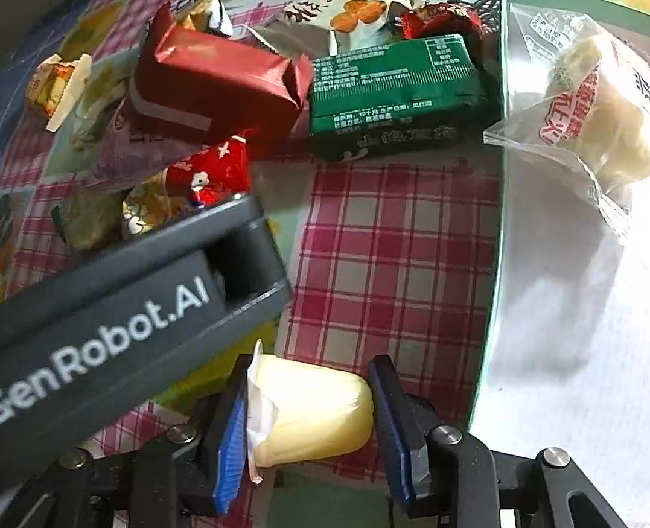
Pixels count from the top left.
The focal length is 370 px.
Based on this photo, what's the distance between the white tray seen at (606, 337) and the pale yellow jelly cup seen at (311, 422)?
Answer: Roughly 10.7 cm.
distance from camera to the pale yellow jelly cup seen at (311, 422)?
Answer: About 10.0 cm from the camera.
How far is the white tray seen at (606, 337) from where the picture was taken?
Answer: Roughly 10.3 cm.
So how far is the spot at pixel (238, 464) from the checked tablecloth seen at (388, 241)?
Answer: It's about 9.5 cm.
camera to the checked tablecloth seen at (388, 241) distance pls
Answer: Approximately 14.0 cm.
How far into the scene is the spot at pixel (40, 61), counting from the camera?
Answer: 33.1 cm from the camera.
How far into the scene is the spot at pixel (43, 242), counting from the camera?
Answer: Looks like 21.1 cm.
Now find how far the spot at pixel (43, 242) is from the spot at pixel (524, 408).
Answer: Close to 29.9 cm.
